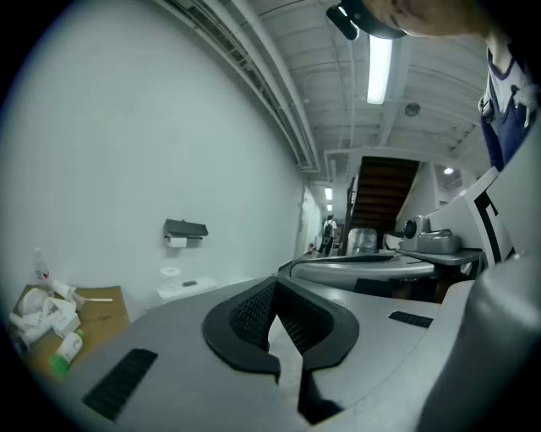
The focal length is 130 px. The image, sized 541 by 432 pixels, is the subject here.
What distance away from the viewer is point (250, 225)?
1.449m

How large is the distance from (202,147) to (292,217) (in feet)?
7.275

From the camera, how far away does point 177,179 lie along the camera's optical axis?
2.286 feet

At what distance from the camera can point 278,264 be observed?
7.411ft

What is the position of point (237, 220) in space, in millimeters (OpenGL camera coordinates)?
(-351, -49, -1256)

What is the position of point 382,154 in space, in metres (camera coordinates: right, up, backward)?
(1.801, 1.007, -1.603)

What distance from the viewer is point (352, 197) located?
3109 millimetres

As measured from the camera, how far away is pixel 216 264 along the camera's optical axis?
1047 mm

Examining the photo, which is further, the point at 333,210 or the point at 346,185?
the point at 333,210

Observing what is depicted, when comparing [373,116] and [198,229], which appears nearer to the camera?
[198,229]

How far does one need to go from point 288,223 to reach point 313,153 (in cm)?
140.0

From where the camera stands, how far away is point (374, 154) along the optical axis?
169.0cm

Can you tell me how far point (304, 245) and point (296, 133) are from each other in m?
3.097

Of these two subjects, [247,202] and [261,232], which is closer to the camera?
[247,202]

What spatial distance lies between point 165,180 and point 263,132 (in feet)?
4.269

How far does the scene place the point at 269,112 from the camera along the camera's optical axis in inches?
59.25

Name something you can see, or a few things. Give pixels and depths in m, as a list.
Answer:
- tank (188,289): 0.557 m

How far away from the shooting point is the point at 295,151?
81.21 inches
